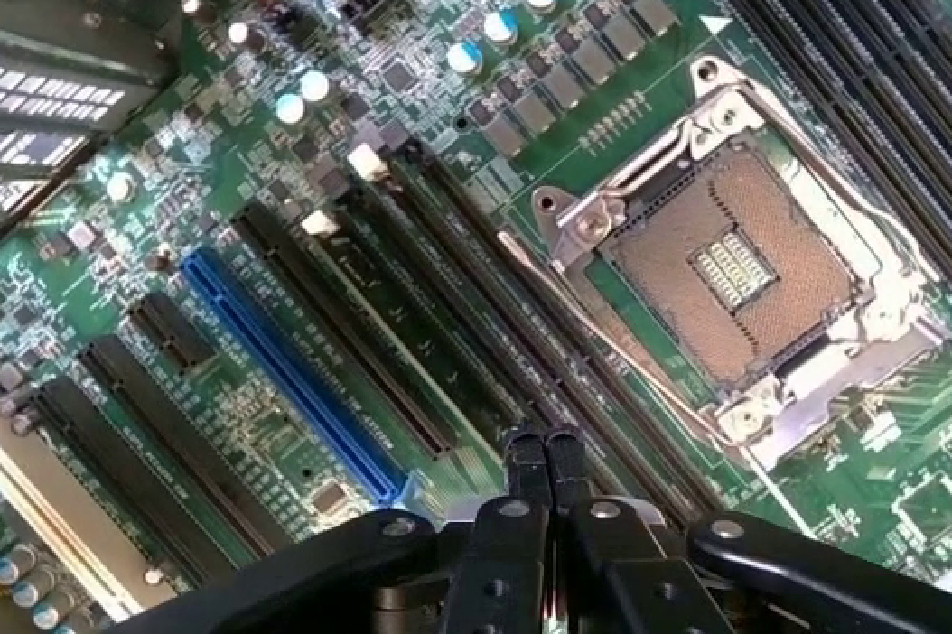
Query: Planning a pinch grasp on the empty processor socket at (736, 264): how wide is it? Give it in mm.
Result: Somewhere near 47 millimeters.
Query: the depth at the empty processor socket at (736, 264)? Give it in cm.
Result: 19.8 centimeters.
